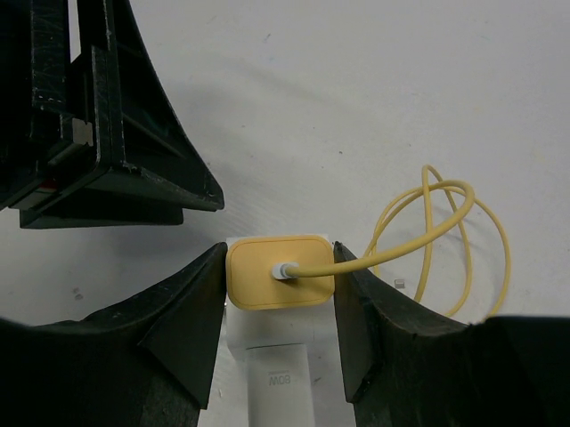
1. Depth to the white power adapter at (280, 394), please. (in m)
0.151
